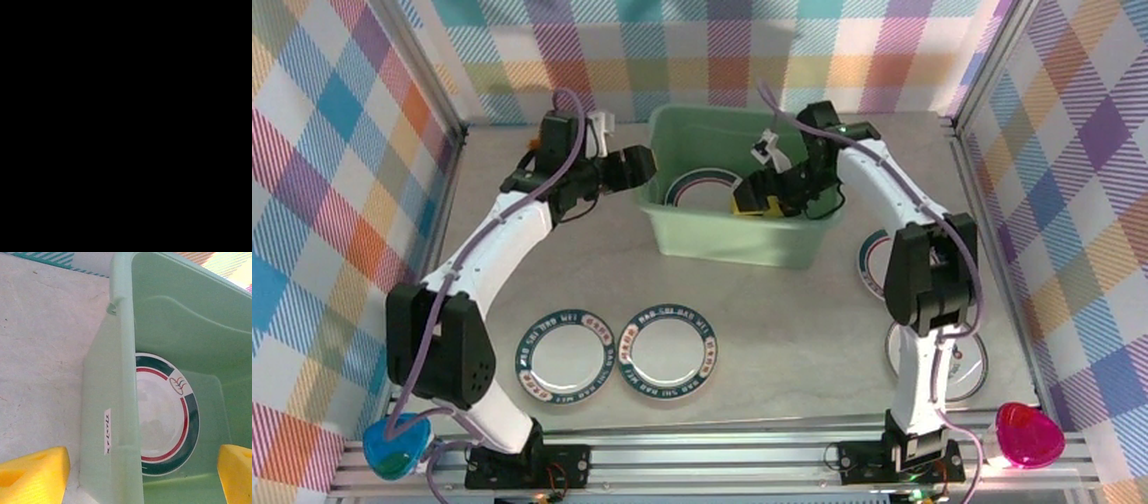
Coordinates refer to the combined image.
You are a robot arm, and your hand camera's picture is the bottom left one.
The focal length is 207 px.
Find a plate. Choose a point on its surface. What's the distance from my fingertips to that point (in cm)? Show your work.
Where the fingertips would meet: pixel (143, 456), depth ≈ 9.3 cm
Plate: pixel (165, 415), depth ≈ 31.9 cm
Ahead = object depth − fingertip depth = 31.9 − 9.3 = 22.6 cm
Right of the fingertips ≈ 3.7 cm
Down from the fingertips ≈ 2.2 cm
Straight-line distance = √(ahead² + right² + down²) = √(22.6² + 3.7² + 2.2²) = 23.0 cm
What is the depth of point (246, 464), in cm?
7.0
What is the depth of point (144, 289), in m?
0.22
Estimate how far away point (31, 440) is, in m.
0.25
